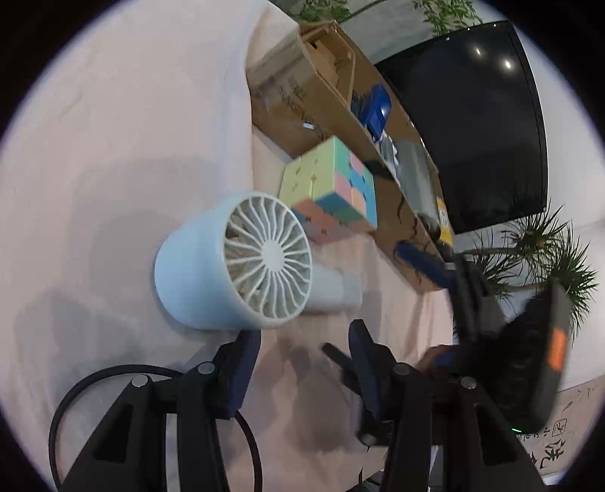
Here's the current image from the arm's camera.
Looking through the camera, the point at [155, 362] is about 9 cm away.
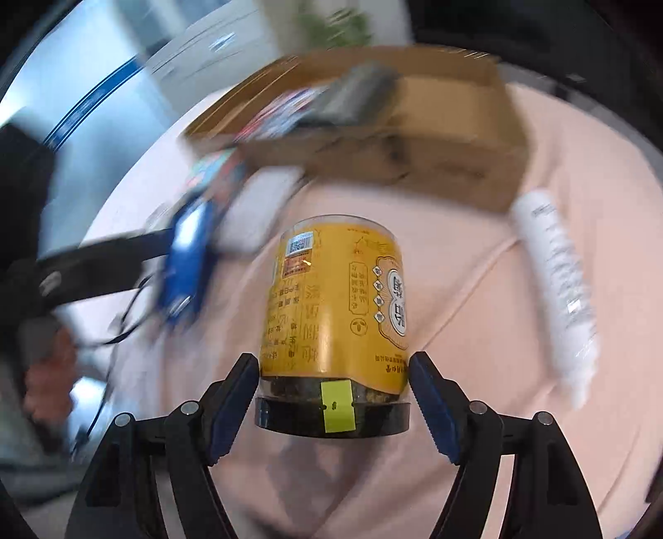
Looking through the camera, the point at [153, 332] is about 26 cm away.
